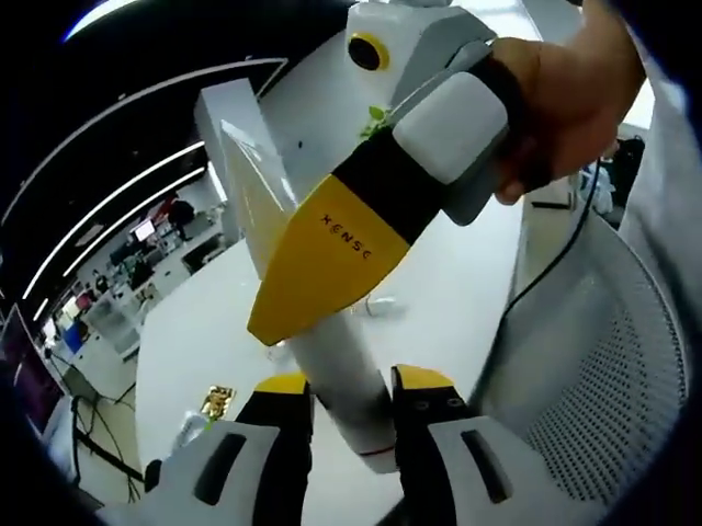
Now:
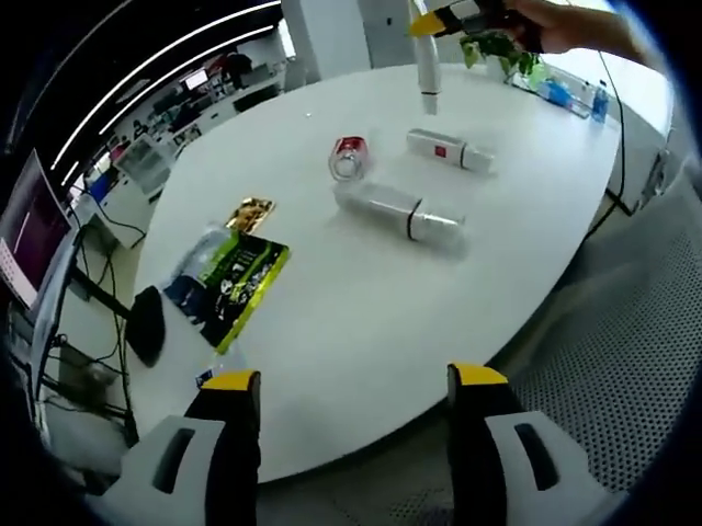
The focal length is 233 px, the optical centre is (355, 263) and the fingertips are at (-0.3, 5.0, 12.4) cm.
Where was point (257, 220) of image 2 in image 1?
[225, 406]
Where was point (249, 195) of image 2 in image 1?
[213, 384]
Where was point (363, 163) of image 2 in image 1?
[288, 344]
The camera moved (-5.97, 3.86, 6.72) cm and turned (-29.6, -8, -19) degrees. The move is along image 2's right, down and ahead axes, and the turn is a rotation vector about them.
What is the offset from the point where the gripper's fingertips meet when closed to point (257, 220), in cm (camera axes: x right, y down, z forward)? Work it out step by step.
In image 1: (225, 406)
Lens distortion: too large to triangulate
Estimated depth ~ 25.2 cm
Right of the camera ~ -11.5 cm
Down from the camera ~ -5.0 cm
From the fingertips = (right, down, depth) - fingertips = (-11.5, -5.0, 25.2) - (-0.3, 5.0, 12.4) = (-11.2, -10.0, 12.8) cm
Between the fingers? no
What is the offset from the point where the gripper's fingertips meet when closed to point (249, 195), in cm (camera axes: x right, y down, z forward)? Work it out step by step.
In image 1: (213, 384)
Lens distortion: too large to triangulate
Estimated depth ~ 29.4 cm
Right of the camera ~ -14.9 cm
Down from the camera ~ -9.6 cm
From the fingertips = (right, down, depth) - fingertips = (-14.9, -9.6, 29.4) - (-0.3, 5.0, 12.4) = (-14.6, -14.6, 17.0) cm
Between the fingers? no
